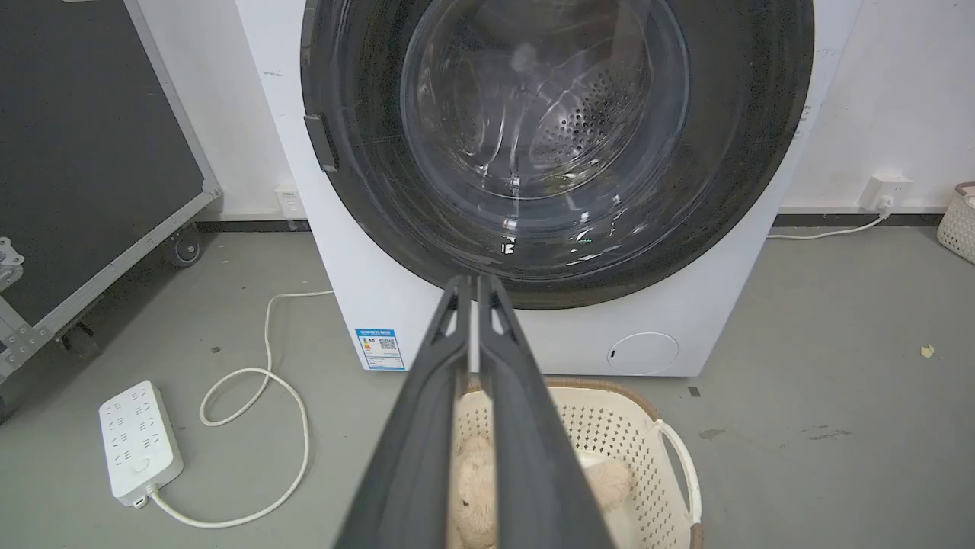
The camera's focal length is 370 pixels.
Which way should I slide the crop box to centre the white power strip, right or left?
Left.
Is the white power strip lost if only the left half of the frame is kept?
No.
